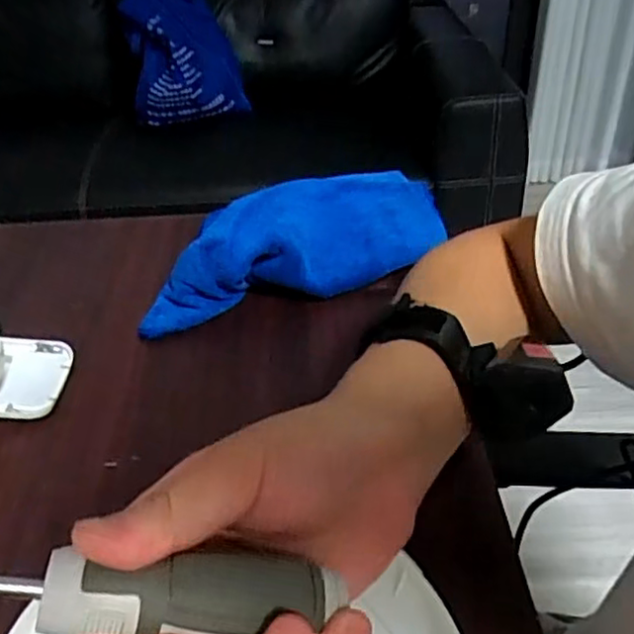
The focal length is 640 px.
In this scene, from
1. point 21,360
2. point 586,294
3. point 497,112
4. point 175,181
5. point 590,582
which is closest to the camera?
point 586,294

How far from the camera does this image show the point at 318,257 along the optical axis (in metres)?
0.520

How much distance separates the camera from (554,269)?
34.5 centimetres

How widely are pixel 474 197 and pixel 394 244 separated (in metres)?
1.083

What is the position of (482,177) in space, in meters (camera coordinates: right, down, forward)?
(0.388, -0.331, 1.502)

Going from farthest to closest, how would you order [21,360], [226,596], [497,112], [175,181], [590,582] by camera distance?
[175,181] → [497,112] → [590,582] → [21,360] → [226,596]

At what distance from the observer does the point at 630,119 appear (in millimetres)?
2322

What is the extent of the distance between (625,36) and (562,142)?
15.60 inches

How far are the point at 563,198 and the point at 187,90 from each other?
1404 millimetres

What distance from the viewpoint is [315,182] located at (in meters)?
0.557

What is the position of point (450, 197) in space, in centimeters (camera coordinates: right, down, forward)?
(32.2, -29.1, 154.2)

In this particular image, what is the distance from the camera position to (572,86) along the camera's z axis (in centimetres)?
217.2

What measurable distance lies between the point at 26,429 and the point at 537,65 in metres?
2.153

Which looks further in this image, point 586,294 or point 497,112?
point 497,112

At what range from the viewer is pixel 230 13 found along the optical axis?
162.3 cm

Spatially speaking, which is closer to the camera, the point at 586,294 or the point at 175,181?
the point at 586,294

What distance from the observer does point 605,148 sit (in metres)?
2.374

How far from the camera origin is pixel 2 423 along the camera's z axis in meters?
0.430

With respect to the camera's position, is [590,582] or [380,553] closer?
[380,553]

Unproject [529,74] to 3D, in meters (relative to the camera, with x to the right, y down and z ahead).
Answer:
(0.724, -0.827, 2.140)

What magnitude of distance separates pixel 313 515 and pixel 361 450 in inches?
1.08

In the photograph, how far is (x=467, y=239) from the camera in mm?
403

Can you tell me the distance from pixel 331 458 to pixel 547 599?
41.16 inches
